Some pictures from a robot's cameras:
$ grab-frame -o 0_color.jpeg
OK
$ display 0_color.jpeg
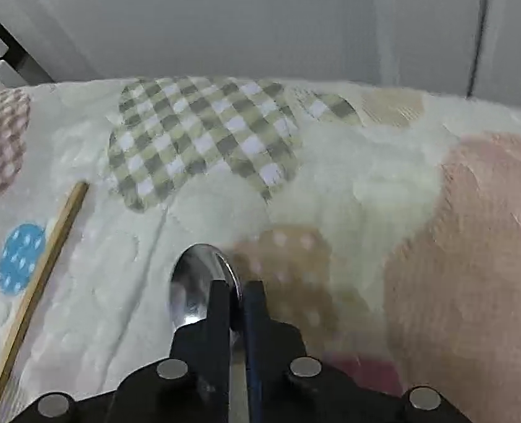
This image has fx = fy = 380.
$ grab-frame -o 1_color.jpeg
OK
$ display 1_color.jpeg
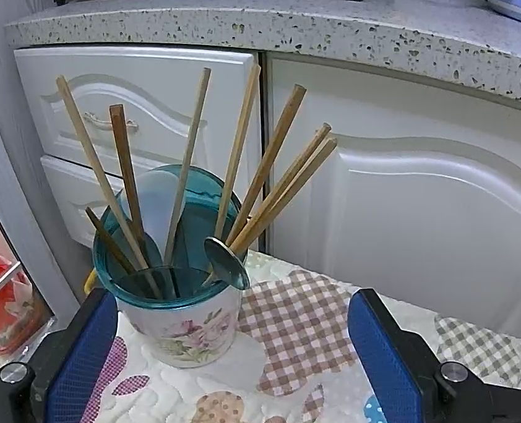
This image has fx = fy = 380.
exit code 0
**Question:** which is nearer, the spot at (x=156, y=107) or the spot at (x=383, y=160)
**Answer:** The spot at (x=383, y=160) is closest.

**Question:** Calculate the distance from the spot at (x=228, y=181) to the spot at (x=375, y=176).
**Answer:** About 18.7 cm, straight-line.

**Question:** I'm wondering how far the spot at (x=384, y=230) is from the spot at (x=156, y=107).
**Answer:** Best guess: 31.6 cm.

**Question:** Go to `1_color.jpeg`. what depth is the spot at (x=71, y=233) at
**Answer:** 75.2 cm, roughly.

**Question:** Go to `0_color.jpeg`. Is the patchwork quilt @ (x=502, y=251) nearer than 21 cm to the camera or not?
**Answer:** Yes

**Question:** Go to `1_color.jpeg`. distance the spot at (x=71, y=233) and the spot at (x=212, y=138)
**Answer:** My estimate is 48.5 cm.

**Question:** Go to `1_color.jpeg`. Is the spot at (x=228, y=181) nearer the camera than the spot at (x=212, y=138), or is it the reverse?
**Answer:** The closer one is the spot at (x=228, y=181).

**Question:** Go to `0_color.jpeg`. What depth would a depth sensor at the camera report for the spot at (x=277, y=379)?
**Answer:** Close to 8.1 cm.

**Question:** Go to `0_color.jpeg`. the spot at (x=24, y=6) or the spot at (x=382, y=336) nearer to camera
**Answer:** It's the spot at (x=382, y=336).

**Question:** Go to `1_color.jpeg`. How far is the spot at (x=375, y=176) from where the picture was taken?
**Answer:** Somewhere near 40.4 cm.

